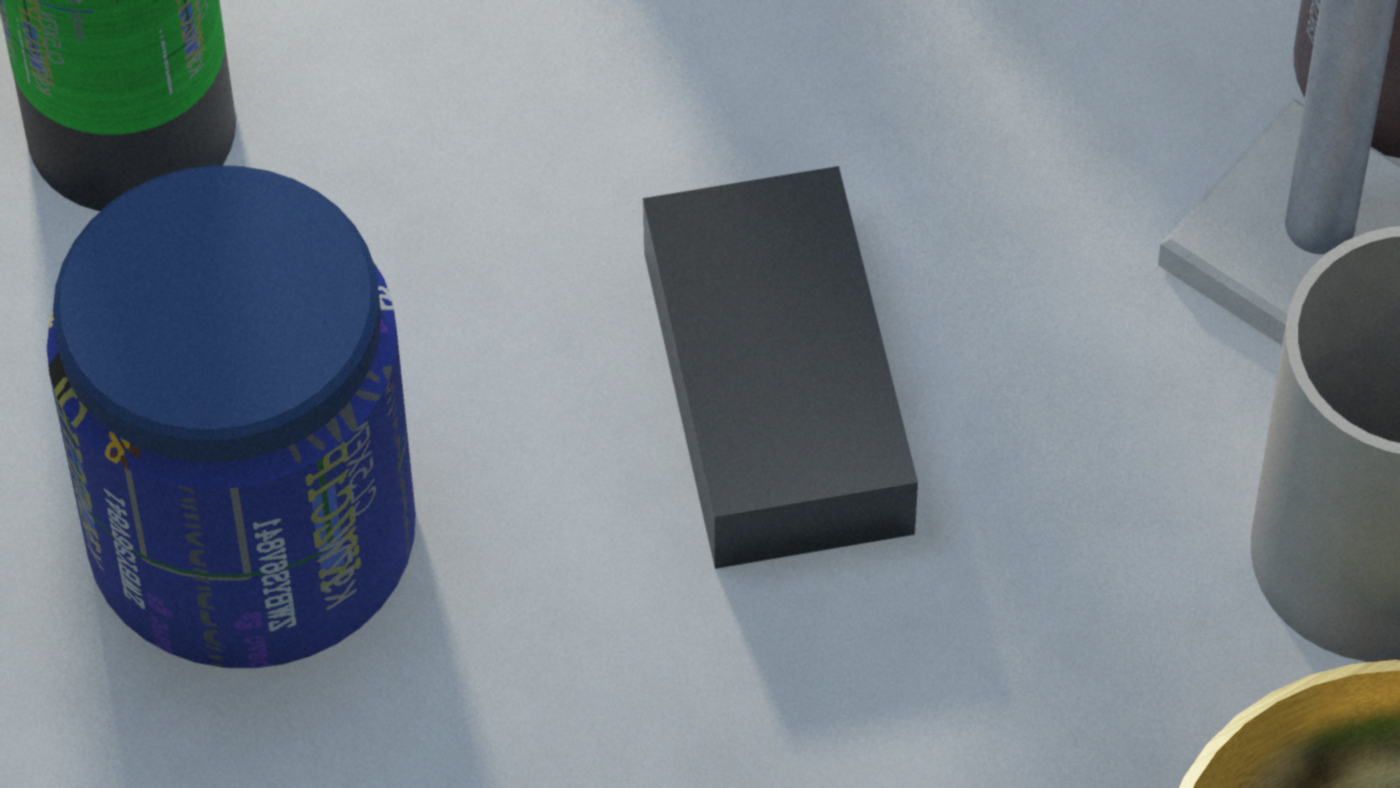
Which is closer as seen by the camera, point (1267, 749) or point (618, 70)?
point (1267, 749)

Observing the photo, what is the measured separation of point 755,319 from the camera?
1436 millimetres

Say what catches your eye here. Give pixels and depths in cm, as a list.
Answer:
- block (779, 367): 142.8 cm

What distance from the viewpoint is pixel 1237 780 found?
136.9cm

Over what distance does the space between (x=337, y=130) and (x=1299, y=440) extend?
313mm

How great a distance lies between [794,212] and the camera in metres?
1.45

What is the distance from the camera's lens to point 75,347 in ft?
4.34

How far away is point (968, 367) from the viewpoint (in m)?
1.46

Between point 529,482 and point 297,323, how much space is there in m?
0.13

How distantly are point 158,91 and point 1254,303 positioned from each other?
30.7 cm

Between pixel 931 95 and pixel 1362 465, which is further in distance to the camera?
pixel 931 95

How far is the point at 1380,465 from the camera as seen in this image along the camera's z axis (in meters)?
1.33

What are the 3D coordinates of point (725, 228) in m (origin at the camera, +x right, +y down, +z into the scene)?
(0.007, -0.046, 1.451)

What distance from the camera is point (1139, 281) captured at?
1.48 m

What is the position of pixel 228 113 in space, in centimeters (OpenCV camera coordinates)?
(-13.3, -7.9, 148.8)

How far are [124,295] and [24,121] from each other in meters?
0.16

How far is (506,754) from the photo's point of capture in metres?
1.40
